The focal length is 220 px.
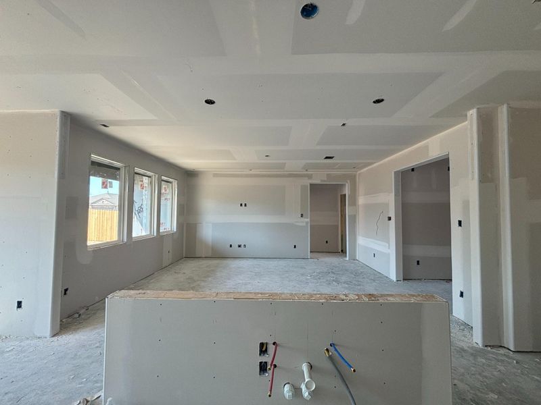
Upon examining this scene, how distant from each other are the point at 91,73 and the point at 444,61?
8.59 feet

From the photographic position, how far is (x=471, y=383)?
169 centimetres

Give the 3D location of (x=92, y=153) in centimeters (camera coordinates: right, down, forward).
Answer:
(-243, -67, 297)

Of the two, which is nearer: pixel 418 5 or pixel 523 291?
pixel 418 5

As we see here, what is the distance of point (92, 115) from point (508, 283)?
4.71 metres

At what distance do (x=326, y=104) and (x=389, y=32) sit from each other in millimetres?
912

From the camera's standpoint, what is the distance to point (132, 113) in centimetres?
242

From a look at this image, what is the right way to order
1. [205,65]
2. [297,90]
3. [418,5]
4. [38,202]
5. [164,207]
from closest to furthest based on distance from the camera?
[418,5] < [205,65] < [297,90] < [38,202] < [164,207]

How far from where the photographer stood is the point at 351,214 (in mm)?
6070

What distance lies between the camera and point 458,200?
2.83 metres

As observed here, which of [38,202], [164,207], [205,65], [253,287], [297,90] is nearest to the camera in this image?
[205,65]

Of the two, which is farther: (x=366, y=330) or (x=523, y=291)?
(x=523, y=291)

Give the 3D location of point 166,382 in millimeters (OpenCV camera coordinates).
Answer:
(-589, 1015, 1225)

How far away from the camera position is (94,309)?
9.31 feet

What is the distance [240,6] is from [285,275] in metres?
4.20

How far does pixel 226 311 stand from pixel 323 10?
1.71 m

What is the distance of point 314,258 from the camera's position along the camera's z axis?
6.28 meters

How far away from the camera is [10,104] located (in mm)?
2189

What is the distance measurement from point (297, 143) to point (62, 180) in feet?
9.90

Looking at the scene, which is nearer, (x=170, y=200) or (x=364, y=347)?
(x=364, y=347)

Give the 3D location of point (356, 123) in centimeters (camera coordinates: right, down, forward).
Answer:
(104, -96, 263)

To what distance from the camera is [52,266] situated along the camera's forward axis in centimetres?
230

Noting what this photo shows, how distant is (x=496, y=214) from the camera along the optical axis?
2199 millimetres
